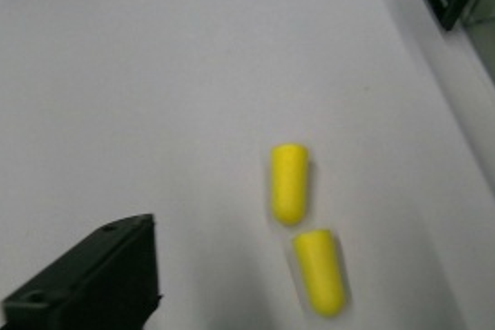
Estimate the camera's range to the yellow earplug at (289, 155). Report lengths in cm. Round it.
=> 12 centimetres
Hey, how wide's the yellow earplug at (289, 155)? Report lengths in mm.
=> 11 millimetres
